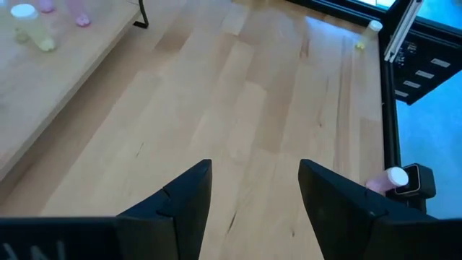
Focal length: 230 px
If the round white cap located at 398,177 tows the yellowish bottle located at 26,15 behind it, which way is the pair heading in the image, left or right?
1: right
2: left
1
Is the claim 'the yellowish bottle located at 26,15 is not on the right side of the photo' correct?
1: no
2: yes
2
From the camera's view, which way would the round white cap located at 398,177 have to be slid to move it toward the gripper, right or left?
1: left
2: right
1
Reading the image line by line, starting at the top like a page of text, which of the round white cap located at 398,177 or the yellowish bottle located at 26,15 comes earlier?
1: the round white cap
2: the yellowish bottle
2
